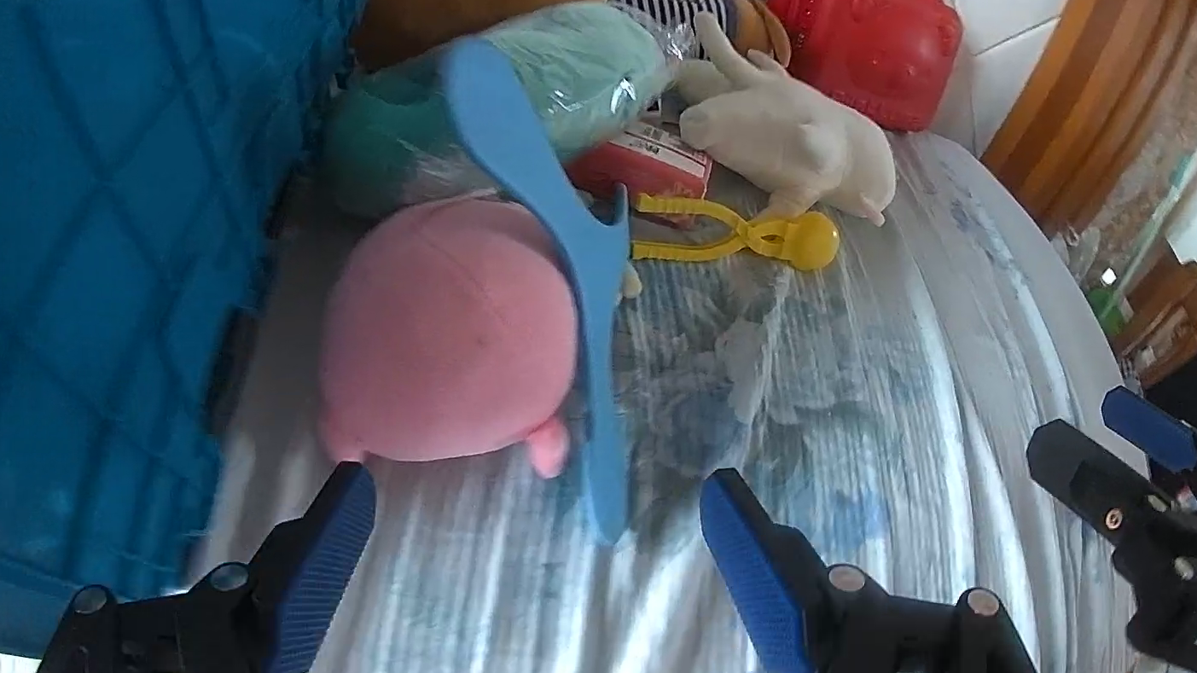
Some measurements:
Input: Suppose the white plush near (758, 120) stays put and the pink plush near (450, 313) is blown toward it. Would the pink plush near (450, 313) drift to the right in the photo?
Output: yes
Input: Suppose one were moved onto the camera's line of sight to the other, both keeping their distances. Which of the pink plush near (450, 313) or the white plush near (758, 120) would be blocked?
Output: the white plush
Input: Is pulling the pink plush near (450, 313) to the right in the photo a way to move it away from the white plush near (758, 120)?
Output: no
